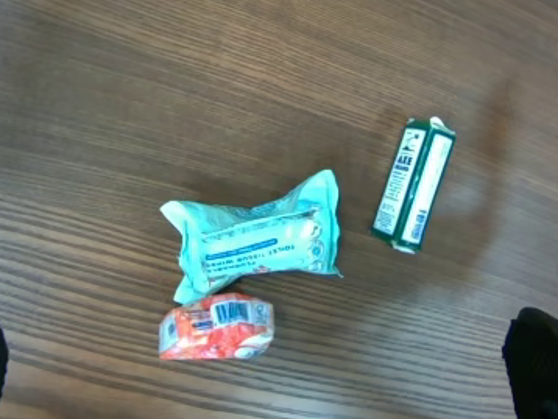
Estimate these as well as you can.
### can u tell if the orange packet seen at x=214, y=329 is left or right of gripper
Reply in plain English.
My answer: left.

### Depth of the orange packet seen at x=214, y=329 from the viewer? Round it. Reply in plain English.
About 33 cm from the camera.

### Along the direction of approach, how far does the teal packet seen at x=273, y=237 lie ahead of the tips? Round it. Reply in plain English.
Close to 21 cm.

